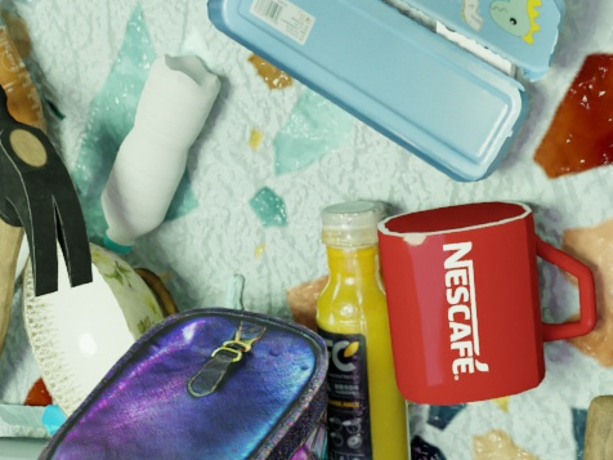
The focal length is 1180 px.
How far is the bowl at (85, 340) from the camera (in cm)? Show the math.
Edge pixels: (144, 278), (43, 383)
Physical span ≈ 9.9 cm
Span in the image = √((144 - 43)² + (383 - 278)²) = 146 px
Distance = focal length × physical span / span in the image = 1180 × 9.9 / 146 = 80.0 cm
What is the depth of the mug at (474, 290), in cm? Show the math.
Edge pixels: (386, 305), (597, 305)
Physical span ≈ 11.9 cm
Span in the image = 597 - 386 = 211 px
Distance = focal length × physical span / span in the image = 1180 × 11.9 / 211 = 66.5 cm
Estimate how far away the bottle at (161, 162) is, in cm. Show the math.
Edge pixels: (195, 56), (116, 244)
Physical span ≈ 13.2 cm
Span in the image = √((195 - 116)² + (244 - 56)²) = 204 px
Distance = focal length × physical span / span in the image = 1180 × 13.2 / 204 = 76.4 cm
